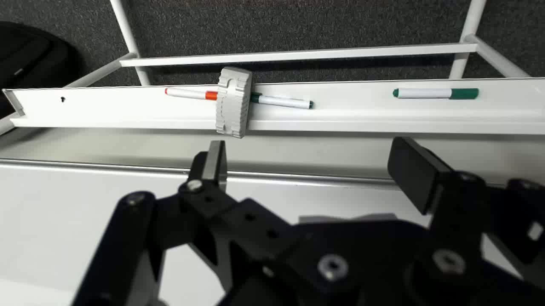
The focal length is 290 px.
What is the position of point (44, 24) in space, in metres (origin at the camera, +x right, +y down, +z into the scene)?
(-1.043, -0.599, 1.362)

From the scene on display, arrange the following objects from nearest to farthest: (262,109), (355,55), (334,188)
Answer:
(334,188) → (262,109) → (355,55)

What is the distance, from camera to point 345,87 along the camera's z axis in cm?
56.4

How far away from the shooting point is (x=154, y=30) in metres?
1.27

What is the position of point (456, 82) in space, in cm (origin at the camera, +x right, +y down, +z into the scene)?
(33.3, -12.4, 51.5)

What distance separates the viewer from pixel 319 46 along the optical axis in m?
1.17

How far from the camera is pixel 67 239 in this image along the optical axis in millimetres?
506

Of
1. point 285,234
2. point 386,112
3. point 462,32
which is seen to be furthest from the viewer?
point 462,32

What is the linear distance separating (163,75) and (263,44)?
1.707 ft

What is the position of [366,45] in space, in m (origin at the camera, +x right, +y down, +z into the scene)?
(0.382, -0.418, 1.133)

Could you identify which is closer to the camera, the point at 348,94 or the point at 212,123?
the point at 348,94

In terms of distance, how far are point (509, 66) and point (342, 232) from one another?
0.88 m

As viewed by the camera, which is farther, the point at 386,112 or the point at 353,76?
the point at 353,76

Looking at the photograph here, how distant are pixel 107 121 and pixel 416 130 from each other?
68.9 cm

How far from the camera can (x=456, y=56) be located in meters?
1.01

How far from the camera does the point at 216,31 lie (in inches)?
48.04

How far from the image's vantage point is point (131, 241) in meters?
0.09

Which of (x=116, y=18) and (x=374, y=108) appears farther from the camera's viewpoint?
(x=116, y=18)

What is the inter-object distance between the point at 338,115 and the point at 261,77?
77.2cm

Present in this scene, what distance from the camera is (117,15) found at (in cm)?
115.9

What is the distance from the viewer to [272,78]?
129.0 cm

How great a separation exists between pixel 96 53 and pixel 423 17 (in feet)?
4.67

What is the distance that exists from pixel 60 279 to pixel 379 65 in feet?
3.89
